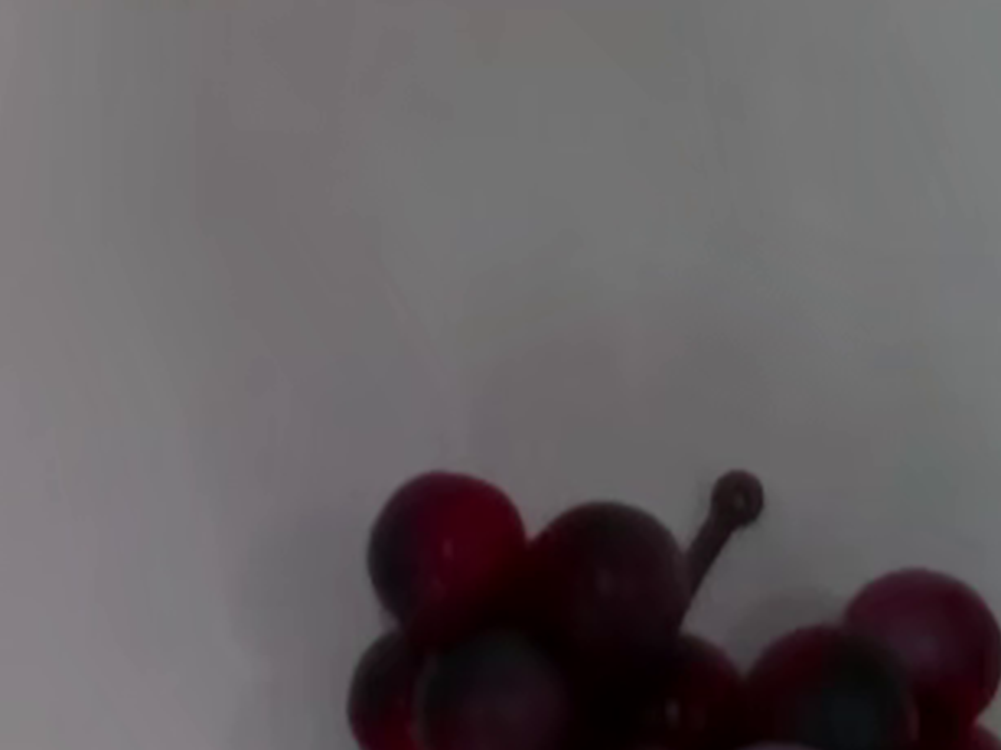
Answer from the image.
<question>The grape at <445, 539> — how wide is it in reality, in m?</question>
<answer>0.017m</answer>
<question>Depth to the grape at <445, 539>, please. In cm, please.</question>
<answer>21.6cm</answer>
